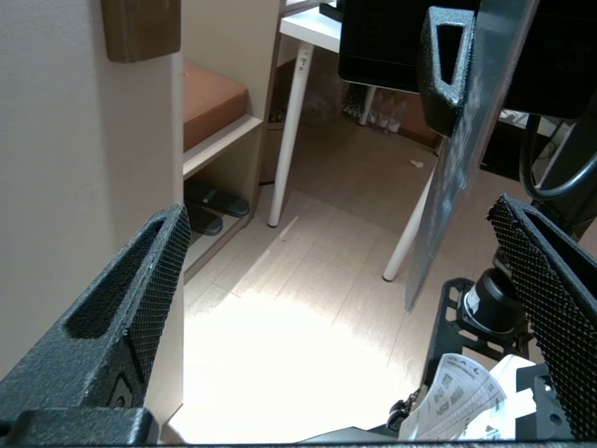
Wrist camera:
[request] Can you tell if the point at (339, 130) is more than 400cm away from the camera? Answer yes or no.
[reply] No.
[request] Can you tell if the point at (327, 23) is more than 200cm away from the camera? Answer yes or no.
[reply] No.
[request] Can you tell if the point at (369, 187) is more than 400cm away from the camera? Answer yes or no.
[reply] No.
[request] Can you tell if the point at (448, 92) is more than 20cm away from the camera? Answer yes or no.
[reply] No.
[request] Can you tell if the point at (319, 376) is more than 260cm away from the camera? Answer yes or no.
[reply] No.
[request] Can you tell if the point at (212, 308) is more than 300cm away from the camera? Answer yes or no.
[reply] No.
